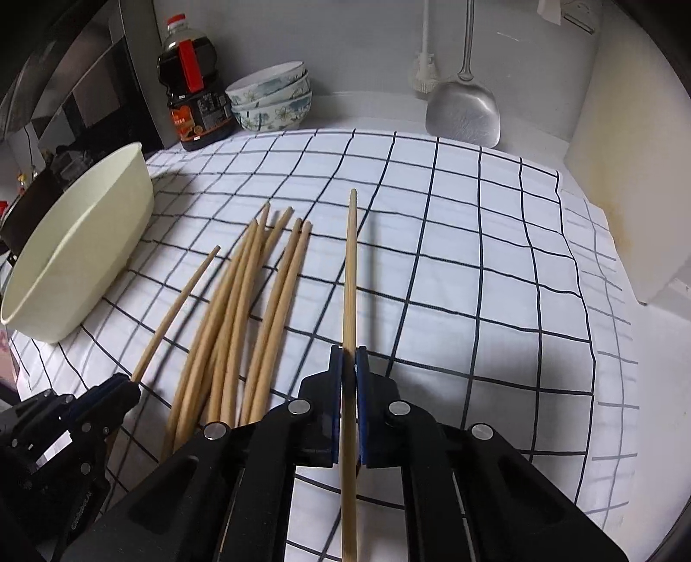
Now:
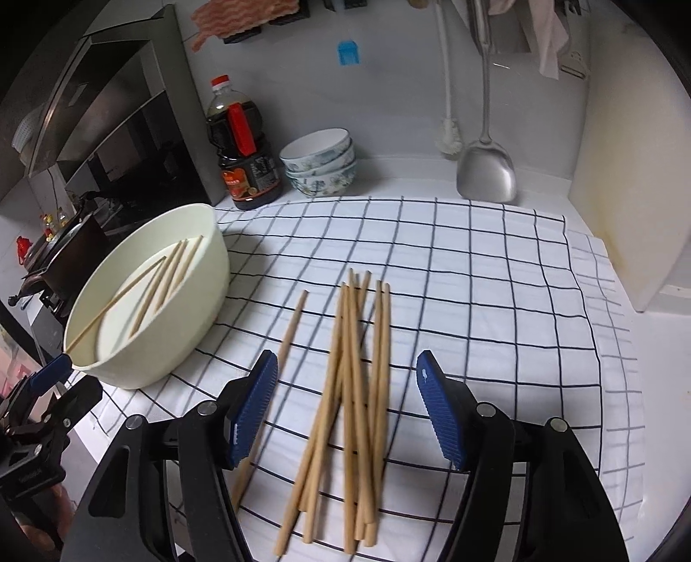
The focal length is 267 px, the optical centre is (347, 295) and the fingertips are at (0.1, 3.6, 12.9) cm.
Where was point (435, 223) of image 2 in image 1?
[389, 158]
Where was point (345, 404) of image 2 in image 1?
[216, 374]
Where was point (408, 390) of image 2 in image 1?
[304, 366]
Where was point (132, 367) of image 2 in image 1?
[46, 320]
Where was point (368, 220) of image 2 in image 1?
[308, 153]
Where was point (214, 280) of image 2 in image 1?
[123, 224]
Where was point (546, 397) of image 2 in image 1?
[515, 401]
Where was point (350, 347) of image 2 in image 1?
[237, 299]
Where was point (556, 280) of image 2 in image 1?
[543, 242]
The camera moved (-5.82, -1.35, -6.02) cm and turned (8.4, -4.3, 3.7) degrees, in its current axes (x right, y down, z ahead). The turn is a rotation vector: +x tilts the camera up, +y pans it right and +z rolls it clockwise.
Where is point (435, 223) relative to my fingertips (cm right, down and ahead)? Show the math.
Same point in image 1: (389, 158)
Lens distortion: too large to triangulate
Depth by eye ≈ 31.8 cm
Right of the camera ≈ 11.2 cm
Down from the camera ≈ -9.2 cm
From the fingertips = (right, down, depth) − fingertips = (11.2, -9.2, 31.8) − (0.1, 3.6, 12.9) = (11.1, -12.8, 18.9) cm
If I closed now, would that point be between the fingertips? no
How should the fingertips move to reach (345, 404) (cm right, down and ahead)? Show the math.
Same point in image 1: (216, 374)
Lens distortion: too large to triangulate
Depth by eye ≈ 19.1 cm
Right of the camera ≈ -0.1 cm
Down from the camera ≈ 8.3 cm
From the fingertips = (right, down, depth) − fingertips = (-0.1, 8.3, 19.1) − (0.1, 3.6, 12.9) = (-0.2, 4.7, 6.2) cm
If I closed now, would that point be between the fingertips? no
